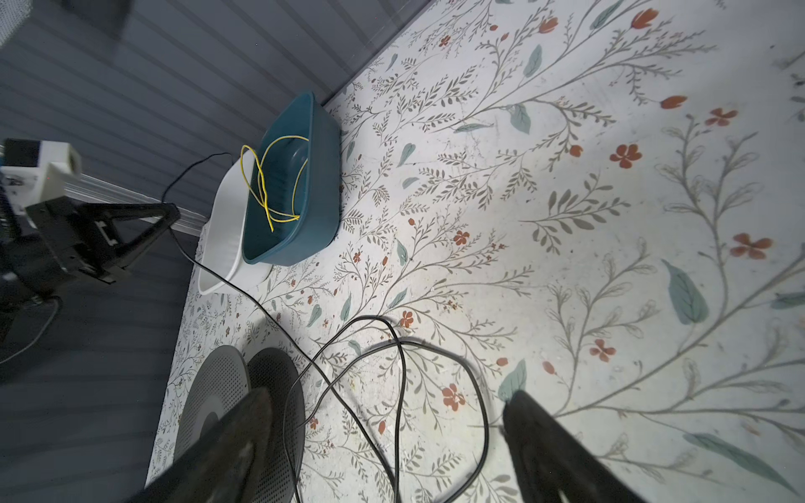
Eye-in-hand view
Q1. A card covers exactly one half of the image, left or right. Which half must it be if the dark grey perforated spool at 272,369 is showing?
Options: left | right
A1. right

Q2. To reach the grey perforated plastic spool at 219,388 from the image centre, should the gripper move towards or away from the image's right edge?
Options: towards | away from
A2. away from

